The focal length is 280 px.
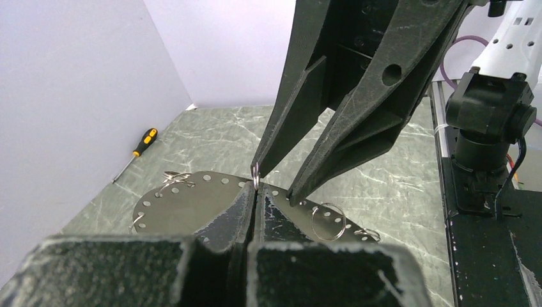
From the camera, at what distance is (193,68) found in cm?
84.6

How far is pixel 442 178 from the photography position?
17.22 inches

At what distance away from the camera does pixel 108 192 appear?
2.121 ft

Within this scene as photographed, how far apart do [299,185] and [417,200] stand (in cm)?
34.1

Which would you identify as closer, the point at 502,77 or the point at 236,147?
the point at 502,77

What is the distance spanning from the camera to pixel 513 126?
32.8cm

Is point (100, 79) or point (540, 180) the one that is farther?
point (100, 79)

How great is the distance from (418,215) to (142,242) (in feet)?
1.411

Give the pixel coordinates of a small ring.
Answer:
(255,171)

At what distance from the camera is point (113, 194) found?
635mm

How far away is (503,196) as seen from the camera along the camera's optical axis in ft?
1.207

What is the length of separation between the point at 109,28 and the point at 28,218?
46.1 cm

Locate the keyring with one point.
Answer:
[175, 178]

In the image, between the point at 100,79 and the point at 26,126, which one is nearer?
the point at 26,126

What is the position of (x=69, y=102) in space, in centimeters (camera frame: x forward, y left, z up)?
(59.2, 43.6, 11.5)

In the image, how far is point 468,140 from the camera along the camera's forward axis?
0.388 m

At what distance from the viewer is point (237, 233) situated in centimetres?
8.0

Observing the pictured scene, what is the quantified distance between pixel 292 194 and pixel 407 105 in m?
0.079

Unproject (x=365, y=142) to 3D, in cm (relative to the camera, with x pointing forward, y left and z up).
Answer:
(16.9, -5.8, 0.8)
